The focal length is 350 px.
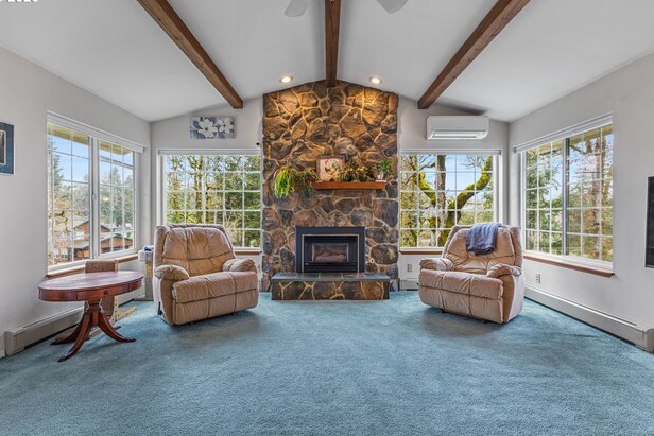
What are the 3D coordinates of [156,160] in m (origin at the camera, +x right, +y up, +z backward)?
(-2.50, 0.84, -5.09)

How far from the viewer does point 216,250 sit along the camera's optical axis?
413cm

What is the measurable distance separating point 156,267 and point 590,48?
14.8 feet

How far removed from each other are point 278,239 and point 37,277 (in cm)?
267

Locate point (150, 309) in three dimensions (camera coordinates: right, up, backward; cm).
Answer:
(-202, -104, -398)

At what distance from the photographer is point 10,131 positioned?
9.15 feet

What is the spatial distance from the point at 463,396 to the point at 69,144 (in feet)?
14.1

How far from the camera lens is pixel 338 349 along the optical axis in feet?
9.23

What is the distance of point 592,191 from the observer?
11.8 ft

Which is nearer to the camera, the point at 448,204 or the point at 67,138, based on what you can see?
the point at 67,138

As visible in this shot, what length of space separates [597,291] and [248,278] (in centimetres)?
349

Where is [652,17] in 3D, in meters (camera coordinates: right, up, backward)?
(2.33, 1.43, -2.43)

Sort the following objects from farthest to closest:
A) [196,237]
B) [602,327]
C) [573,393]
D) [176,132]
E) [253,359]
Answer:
[176,132] → [196,237] → [602,327] → [253,359] → [573,393]

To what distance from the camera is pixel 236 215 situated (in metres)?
5.23

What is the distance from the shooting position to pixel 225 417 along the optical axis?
1901 millimetres

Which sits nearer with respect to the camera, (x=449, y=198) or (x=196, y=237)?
(x=196, y=237)

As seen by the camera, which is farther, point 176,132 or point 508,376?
point 176,132

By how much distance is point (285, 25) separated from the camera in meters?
3.37

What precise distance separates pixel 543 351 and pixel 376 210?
2.73 m

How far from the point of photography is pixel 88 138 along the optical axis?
3924mm

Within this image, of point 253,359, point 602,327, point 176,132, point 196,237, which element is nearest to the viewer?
point 253,359

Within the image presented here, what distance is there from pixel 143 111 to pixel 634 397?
5586 millimetres

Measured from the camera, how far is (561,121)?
3.90 m
